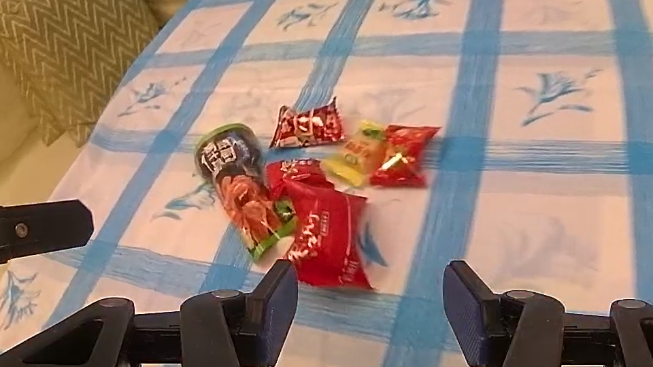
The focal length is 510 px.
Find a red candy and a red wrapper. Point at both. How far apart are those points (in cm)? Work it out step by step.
Red candy: pixel (322, 252), depth ~ 25.1 cm
Red wrapper: pixel (405, 142), depth ~ 30.5 cm
Offset across the image ~ 7.2 cm
Depth offset = 30.5 - 25.1 = 5.4 cm
Straight-line distance = sqrt(offset across the image**2 + depth offset**2) = sqrt(7.2**2 + 5.4**2) = 9.0 cm
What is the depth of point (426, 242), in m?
0.28
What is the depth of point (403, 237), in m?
0.28
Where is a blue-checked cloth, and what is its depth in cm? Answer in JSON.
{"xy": [609, 99], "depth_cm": 30.9}
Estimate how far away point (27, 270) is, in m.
0.33
